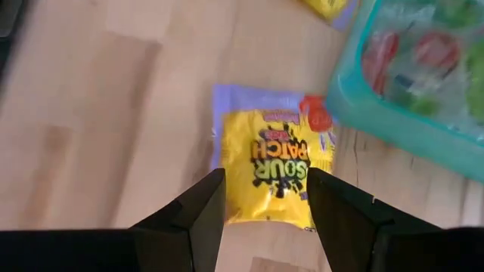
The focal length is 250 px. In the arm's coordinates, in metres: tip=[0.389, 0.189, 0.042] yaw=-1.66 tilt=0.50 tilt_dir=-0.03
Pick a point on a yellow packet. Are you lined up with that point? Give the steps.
Yellow packet: pixel (276, 175)
Spot straight below the gripper: (267, 176)
Gap right in the picture ~ 0.006 m
Gap up in the picture ~ 0.001 m
Picture right, in the arm's axes = (cos(yaw), sin(yaw)) = (cos(-1.66), sin(-1.66)) = (-0.089, -0.996)
Picture up, in the arm's axes = (-sin(yaw), cos(yaw)) = (0.996, -0.089)
Move = gap right * picture right + gap up * picture up = 0.006 * (-0.089, -0.996) + 0.001 * (0.996, -0.089) = (0.000, -0.006) m
New position = tip + move = (0.389, 0.189) + (0.000, -0.006) = (0.389, 0.183) m
Length of the move = sqrt(0.000**2 + (-0.006)**2) = 0.006 m
Lined up (within 0.02 m)? 0.006 < 0.02, so yes
